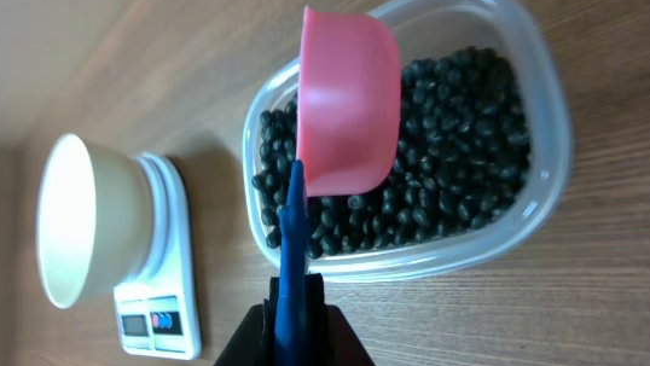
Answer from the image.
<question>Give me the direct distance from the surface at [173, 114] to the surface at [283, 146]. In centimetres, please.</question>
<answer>That's roughly 27.5 cm.</answer>
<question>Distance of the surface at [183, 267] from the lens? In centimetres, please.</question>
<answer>Roughly 37.1 cm from the viewpoint.</answer>
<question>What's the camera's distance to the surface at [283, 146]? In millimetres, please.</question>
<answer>Estimated at 219 mm.</answer>
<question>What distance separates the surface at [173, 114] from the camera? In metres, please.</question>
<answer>Looks like 0.441 m.</answer>
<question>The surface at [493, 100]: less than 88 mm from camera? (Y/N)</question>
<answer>N</answer>
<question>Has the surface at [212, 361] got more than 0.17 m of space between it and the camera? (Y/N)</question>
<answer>Y</answer>
